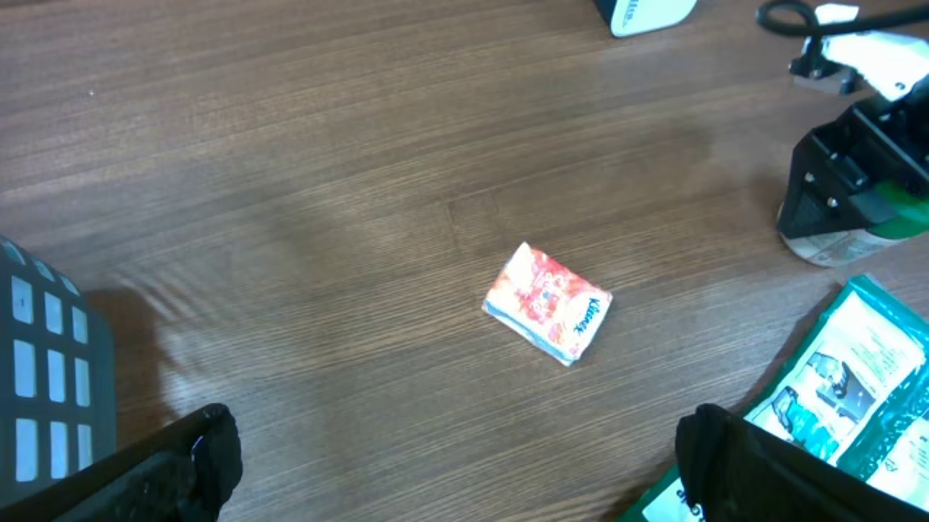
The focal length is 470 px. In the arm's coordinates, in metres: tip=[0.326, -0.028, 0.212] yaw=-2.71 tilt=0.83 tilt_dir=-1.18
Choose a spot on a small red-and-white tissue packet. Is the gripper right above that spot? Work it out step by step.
Small red-and-white tissue packet: at (546, 302)
Going straight down, the gripper lands at: (447, 440)
Error right in the picture ≈ 0.064 m
Error up in the picture ≈ 0.087 m
Picture right, in the arm's axes = (cos(yaw), sin(yaw)) = (cos(-2.71), sin(-2.71)) = (-0.908, -0.418)
Picture up, in the arm's axes = (-sin(yaw), cos(yaw)) = (0.418, -0.908)
Move = error right × picture right + error up × picture up = 0.064 × (-0.908, -0.418) + 0.087 × (0.418, -0.908) = (-0.022, -0.106) m
Target = tip + move = (0.326, -0.028) + (-0.022, -0.106) = (0.304, -0.134) m
Length of the move = √((-0.022)² + (-0.106)²) = 0.108 m
Lined up (within 0.02 m)? 0.108 ≥ 0.02, so no
